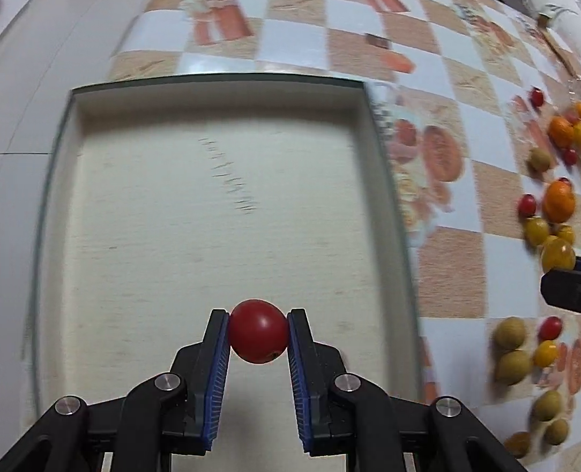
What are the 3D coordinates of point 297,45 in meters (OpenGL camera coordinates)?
(0.009, 0.173, -0.265)

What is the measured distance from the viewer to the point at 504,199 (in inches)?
9.60

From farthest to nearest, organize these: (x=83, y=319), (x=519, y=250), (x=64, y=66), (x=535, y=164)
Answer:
(x=64, y=66), (x=535, y=164), (x=519, y=250), (x=83, y=319)

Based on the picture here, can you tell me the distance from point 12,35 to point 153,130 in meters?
1.631

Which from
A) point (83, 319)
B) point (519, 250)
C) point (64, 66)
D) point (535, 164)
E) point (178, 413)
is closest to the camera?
point (178, 413)

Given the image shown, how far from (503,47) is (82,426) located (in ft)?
1.723

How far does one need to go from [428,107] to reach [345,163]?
0.112 m

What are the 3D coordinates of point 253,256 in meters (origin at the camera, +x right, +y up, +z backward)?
(-0.022, -0.012, -0.195)

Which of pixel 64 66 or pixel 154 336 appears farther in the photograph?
pixel 64 66

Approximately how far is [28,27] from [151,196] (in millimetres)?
1646

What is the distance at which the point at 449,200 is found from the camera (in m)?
0.234

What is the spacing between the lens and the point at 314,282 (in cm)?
19.6

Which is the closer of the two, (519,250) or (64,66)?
(519,250)

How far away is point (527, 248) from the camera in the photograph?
233 mm

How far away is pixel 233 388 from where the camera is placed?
6.71 inches

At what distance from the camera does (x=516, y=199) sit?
24.6cm

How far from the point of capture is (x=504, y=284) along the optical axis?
22.0cm

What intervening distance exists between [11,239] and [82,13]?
1060 millimetres

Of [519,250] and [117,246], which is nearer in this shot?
[117,246]

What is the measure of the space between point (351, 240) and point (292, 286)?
49mm

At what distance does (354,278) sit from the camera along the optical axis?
0.201 m

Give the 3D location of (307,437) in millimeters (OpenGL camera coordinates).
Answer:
(5, -45, -65)

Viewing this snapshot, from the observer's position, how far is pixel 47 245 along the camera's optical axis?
152 mm
